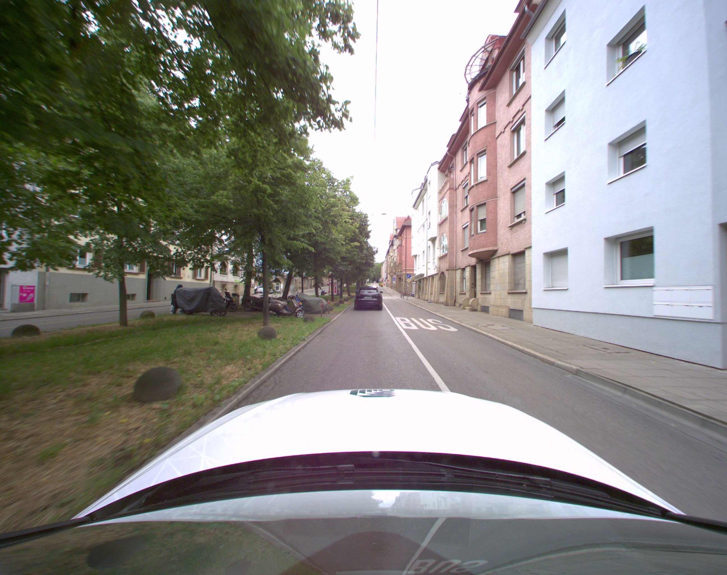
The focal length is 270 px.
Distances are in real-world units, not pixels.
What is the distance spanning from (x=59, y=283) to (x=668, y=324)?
26.9 m

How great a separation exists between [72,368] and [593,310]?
11988mm

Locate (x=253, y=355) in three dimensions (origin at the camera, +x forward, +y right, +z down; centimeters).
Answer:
(547, -232, 137)

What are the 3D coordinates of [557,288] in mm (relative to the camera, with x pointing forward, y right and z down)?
(9915, 6868, 104)

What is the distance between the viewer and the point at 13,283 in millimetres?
13990

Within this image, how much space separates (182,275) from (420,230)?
2765 cm

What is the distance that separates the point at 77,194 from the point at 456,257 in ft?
74.3

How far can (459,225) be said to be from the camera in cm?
2275

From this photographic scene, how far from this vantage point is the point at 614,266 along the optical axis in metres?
7.88

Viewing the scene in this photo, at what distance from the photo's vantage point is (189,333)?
7.10m

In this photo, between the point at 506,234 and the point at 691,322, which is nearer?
the point at 691,322

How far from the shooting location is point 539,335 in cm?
897

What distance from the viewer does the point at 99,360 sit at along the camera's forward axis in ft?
14.5

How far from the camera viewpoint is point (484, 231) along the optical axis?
51.7ft

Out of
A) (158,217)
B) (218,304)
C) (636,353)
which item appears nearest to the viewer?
(158,217)

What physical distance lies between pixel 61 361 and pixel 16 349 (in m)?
2.45

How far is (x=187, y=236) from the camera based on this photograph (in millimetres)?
8837

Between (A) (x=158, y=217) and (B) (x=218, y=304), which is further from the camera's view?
(B) (x=218, y=304)

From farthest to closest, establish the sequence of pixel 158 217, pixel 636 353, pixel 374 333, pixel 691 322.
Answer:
pixel 374 333 > pixel 636 353 > pixel 691 322 > pixel 158 217

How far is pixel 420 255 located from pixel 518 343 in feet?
94.7

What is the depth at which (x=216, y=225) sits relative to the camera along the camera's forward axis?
10033 millimetres

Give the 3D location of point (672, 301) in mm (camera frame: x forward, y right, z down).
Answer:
(6110, 6818, 354)

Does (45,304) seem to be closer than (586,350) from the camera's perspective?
No
